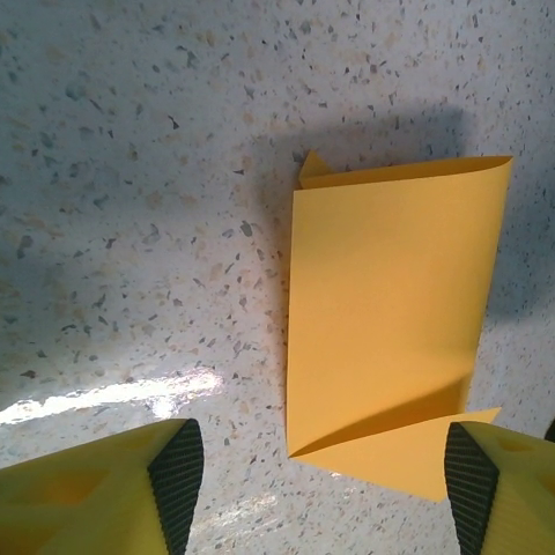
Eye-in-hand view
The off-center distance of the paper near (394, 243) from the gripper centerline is 0.02 metres right.
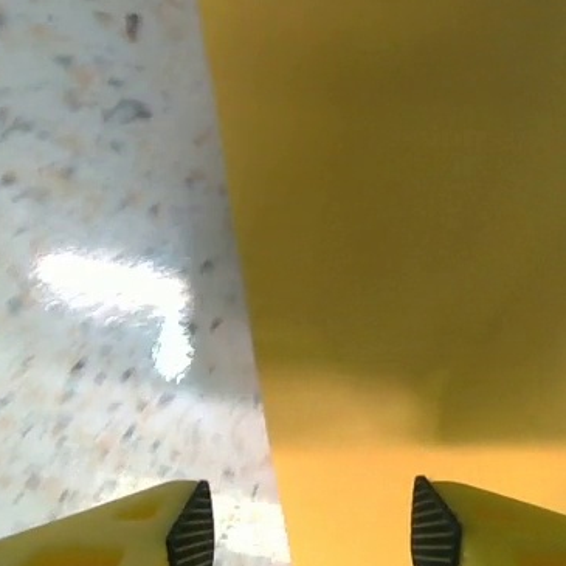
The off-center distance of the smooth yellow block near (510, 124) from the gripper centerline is 0.03 metres right.
